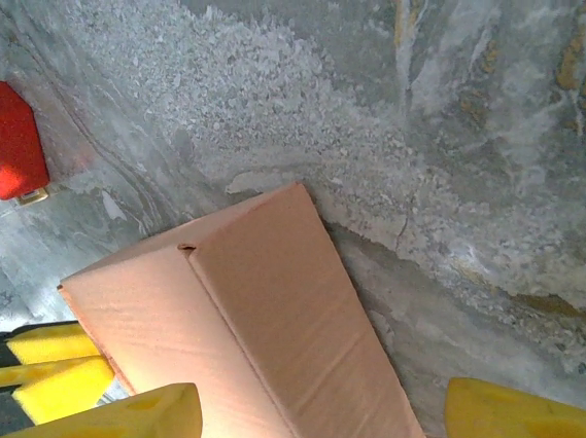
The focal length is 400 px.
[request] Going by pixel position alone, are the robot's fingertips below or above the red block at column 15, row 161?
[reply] The robot's fingertips appear below the red block at column 15, row 161 in the image.
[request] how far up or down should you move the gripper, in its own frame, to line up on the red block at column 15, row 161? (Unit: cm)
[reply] Estimate: 1.7 cm up.
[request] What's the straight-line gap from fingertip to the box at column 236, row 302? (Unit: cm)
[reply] Around 3.1 cm to the box at column 236, row 302.
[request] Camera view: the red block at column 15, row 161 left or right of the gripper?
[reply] Left for the red block at column 15, row 161.
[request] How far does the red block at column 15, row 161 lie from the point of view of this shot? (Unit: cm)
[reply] The depth is 23.6 cm.
